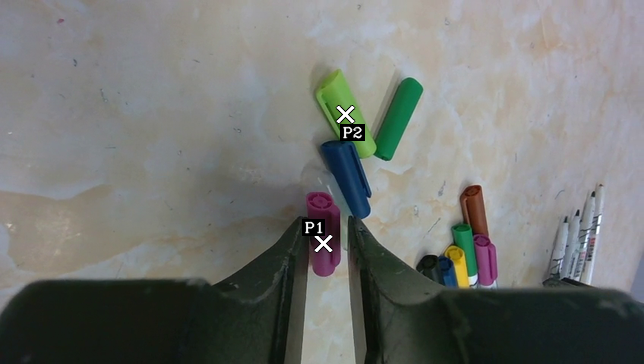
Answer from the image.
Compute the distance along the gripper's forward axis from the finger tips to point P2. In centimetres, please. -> 3.4 cm.
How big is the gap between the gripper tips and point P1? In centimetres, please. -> 0.9 cm.
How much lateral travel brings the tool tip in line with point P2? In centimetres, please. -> Right: 0.8 cm.
